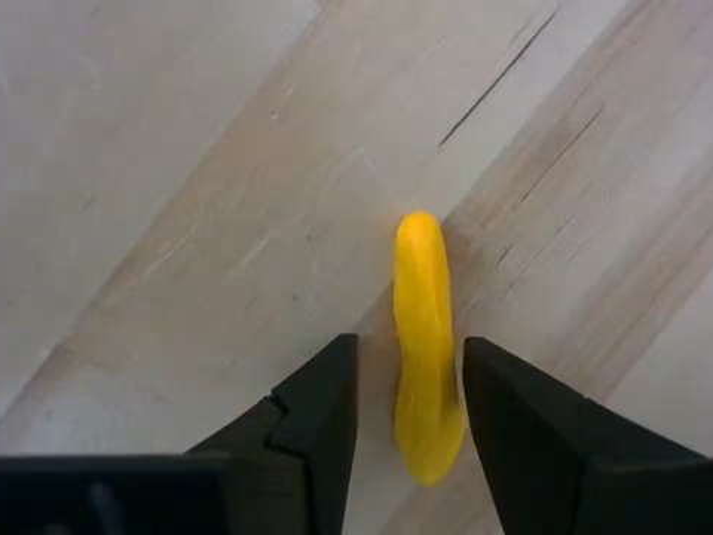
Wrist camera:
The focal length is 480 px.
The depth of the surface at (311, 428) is 6cm.
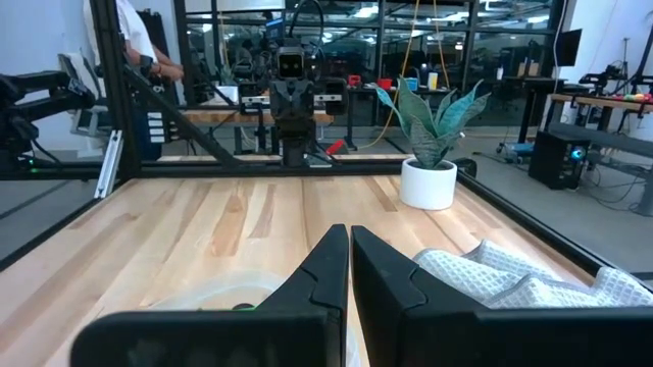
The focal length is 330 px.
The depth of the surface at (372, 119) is 522cm.
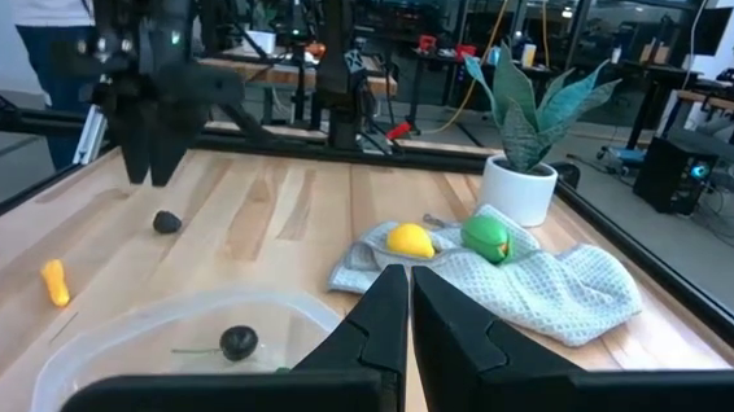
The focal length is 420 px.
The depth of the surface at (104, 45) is 35cm.
